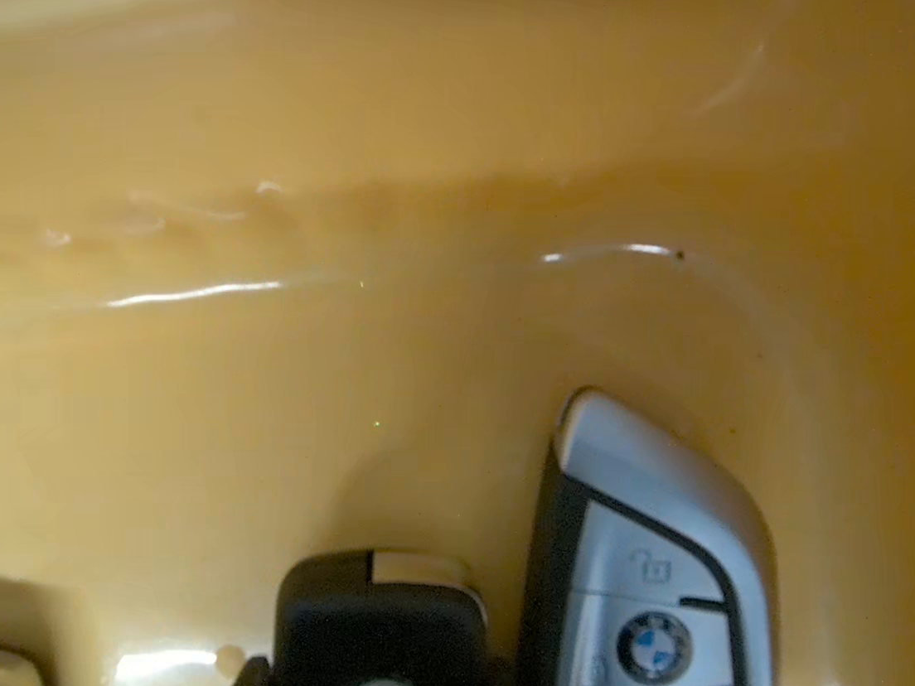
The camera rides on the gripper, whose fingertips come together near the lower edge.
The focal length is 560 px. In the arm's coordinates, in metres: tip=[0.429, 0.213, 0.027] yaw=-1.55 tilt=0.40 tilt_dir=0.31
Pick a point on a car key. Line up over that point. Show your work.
Car key: pixel (384, 624)
Going straight down, the gripper lands at: (397, 684)
Gap right in the picture ≈ 0.000 m
Gap up in the picture ≈ 0.019 m
Picture right, in the arm's axes = (cos(yaw), sin(yaw)) = (cos(-1.55), sin(-1.55)) = (0.021, -1.000)
Picture up, in the arm's axes = (-sin(yaw), cos(yaw)) = (1.000, 0.021)
Move = gap right * picture right + gap up * picture up = 0.000 * (0.021, -1.000) + 0.019 * (1.000, 0.021) = (0.019, 0.000) m
Target = tip + move = (0.429, 0.213) + (0.019, 0.000) = (0.448, 0.213) m
Length of the move = sqrt(0.019^2 + 0.000^2) = 0.019 m
Lined up before moving (within 0.02 m)? 0.019 < 0.02, so yes
